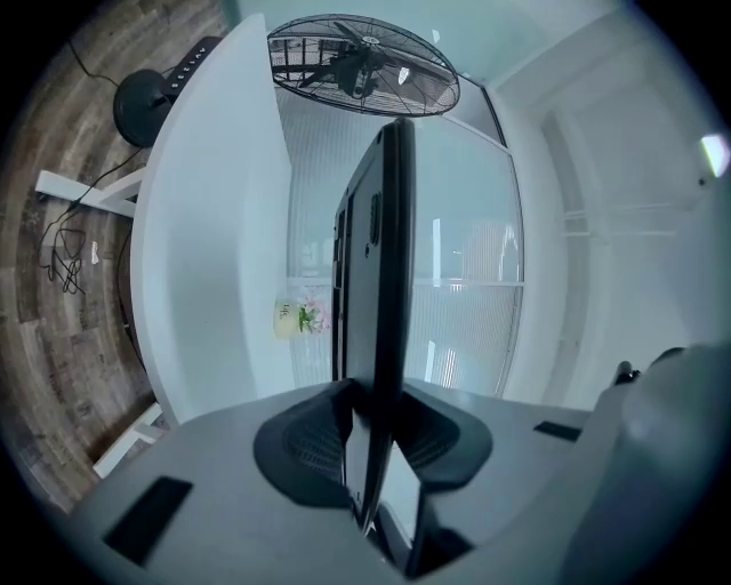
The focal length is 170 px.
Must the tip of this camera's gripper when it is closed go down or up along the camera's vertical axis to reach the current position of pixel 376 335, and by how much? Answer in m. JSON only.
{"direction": "up", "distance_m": 0.033}

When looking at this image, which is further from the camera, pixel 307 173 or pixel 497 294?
pixel 497 294

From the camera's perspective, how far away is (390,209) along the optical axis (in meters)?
0.073

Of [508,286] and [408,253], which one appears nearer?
[408,253]

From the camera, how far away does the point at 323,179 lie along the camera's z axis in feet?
2.137

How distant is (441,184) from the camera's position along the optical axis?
79.2 centimetres

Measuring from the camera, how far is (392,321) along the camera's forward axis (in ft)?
0.250

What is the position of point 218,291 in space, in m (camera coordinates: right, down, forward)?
(-0.201, -0.001, 0.187)

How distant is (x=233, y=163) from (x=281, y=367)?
0.565m

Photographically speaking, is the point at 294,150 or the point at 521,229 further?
the point at 521,229

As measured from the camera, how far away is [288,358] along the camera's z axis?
63.7 centimetres

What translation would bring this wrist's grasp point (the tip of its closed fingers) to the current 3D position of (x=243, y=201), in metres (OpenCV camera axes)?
(-0.225, -0.212, 0.129)

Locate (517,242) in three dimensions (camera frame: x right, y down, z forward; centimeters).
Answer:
(107.6, -36.2, 99.0)

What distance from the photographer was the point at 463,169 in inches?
32.35

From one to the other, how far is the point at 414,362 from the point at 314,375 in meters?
0.502

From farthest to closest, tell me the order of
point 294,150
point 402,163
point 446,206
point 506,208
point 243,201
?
point 506,208
point 446,206
point 294,150
point 243,201
point 402,163

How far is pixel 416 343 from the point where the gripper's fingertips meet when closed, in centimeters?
79.6

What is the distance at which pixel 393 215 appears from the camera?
0.073 m

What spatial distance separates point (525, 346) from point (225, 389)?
1784 mm

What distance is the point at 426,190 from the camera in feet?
2.539

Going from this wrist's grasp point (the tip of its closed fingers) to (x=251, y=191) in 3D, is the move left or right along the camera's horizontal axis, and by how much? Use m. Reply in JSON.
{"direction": "left", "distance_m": 0.234}

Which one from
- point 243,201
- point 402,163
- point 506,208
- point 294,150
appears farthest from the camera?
point 506,208

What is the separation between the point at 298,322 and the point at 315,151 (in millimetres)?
740

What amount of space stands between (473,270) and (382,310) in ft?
3.343

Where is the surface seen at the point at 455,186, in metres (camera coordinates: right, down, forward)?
(0.482, -0.594, 0.815)

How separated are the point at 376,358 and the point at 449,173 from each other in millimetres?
1103

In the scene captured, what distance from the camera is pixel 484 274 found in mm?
923
